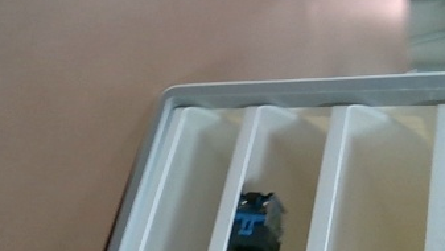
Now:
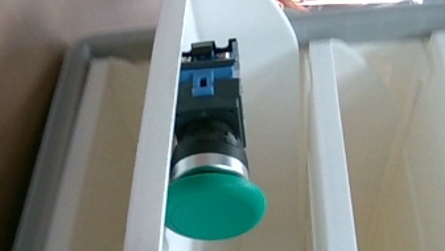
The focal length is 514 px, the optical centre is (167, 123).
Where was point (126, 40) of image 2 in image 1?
[197, 95]
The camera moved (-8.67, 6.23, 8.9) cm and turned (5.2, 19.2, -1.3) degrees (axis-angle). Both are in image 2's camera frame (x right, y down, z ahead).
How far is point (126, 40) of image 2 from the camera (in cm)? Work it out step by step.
Match in image 1: (197, 95)
Lens distortion: small
Corrected for the turn = (197, 95) rotated by (-5.2, -19.2, 1.3) degrees = (21, 141)
Disparity in x = 21 − 126 = -105 px
Pixels from centre = 21 − 167 = -146 px
Depth = (focal length × move right − pixels from centre × move ahead) / disparity = (514 × (-8.67) − (-146) × 8.9) / (-105) = (-4456.38 − (-1299.4)) / (-105) = -3156.98 / (-105) = 30.1 cm
